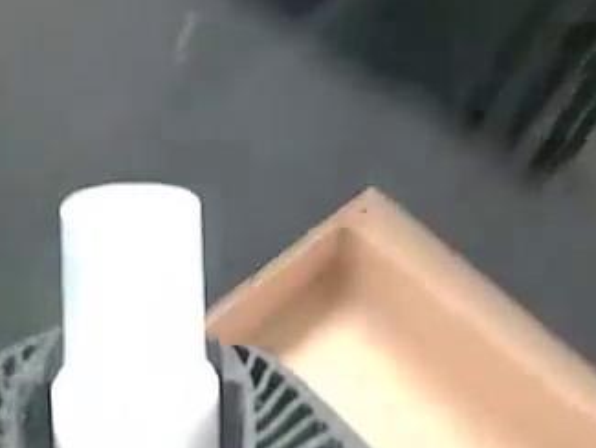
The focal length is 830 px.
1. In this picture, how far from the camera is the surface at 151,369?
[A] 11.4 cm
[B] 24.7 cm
[A]
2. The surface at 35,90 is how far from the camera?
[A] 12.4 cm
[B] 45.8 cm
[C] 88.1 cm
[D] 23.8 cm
[B]
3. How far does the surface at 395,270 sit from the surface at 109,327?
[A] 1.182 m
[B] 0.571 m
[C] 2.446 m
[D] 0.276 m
[D]
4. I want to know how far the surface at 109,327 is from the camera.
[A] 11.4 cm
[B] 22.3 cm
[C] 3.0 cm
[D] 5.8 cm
[A]
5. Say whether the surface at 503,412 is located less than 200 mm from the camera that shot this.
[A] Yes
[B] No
[B]
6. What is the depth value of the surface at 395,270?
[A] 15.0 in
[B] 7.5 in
[A]
